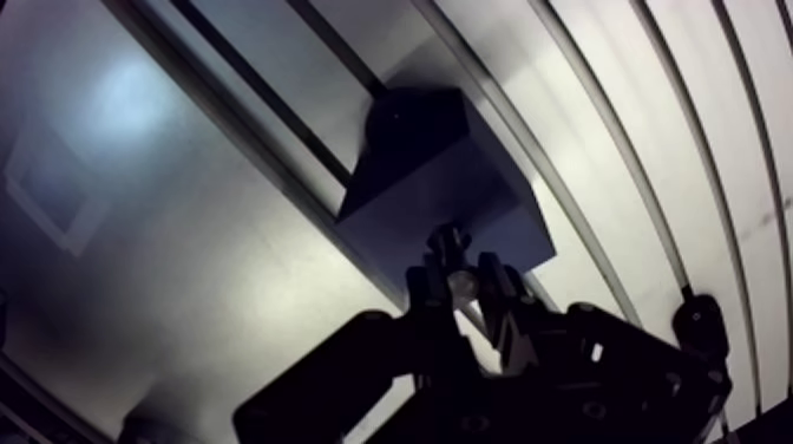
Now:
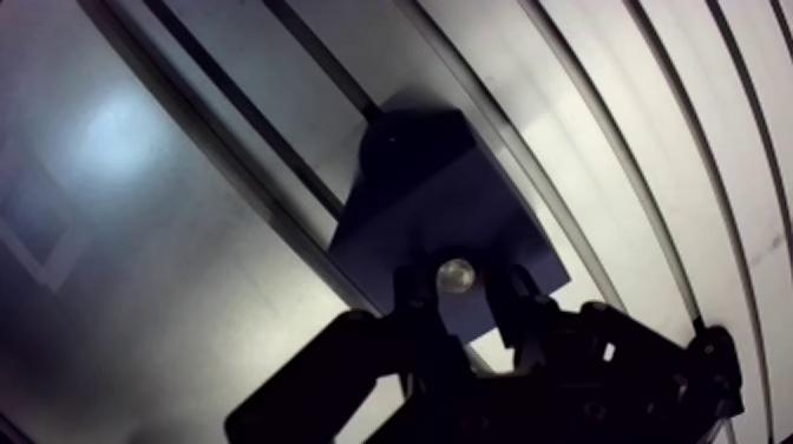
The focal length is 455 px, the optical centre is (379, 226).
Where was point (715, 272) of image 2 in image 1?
[704, 244]
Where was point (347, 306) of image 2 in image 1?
[352, 265]
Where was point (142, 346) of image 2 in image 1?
[160, 304]
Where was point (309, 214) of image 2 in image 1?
[318, 182]
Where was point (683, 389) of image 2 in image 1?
on the gripper
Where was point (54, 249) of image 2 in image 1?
[75, 217]
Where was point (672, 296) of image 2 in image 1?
[661, 265]
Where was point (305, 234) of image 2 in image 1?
[314, 199]
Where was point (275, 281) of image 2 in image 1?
[286, 242]
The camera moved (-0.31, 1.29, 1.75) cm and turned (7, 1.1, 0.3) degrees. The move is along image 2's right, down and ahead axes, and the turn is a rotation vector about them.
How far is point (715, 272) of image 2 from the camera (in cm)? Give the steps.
Same point in image 1: (704, 244)
Lens distortion: too large to triangulate
Depth ≈ 24.9 cm
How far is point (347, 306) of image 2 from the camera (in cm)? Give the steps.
Same point in image 1: (352, 265)
Lens distortion: small
Without the rotation = (352, 265) rotated by (-7, -1.1, -0.3) degrees = (343, 322)
Parallax in y = 322 - 306 = 16 px
Pixels from centre = 322 - 226 = 96 px
Depth = (focal length · move down - pixels from centre · move ahead) / parallax = (455 · 1.29 - 96 · 1.75) / 16 = (586.95 - 168) / 16 = 418.95 / 16 = 26.2 cm
